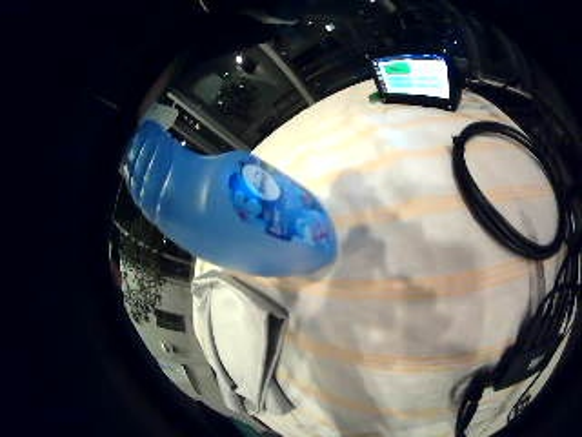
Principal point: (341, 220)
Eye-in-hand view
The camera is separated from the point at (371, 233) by 13.1 cm.
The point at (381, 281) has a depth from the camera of 11.2 cm.
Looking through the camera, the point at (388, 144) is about 16.1 cm away.
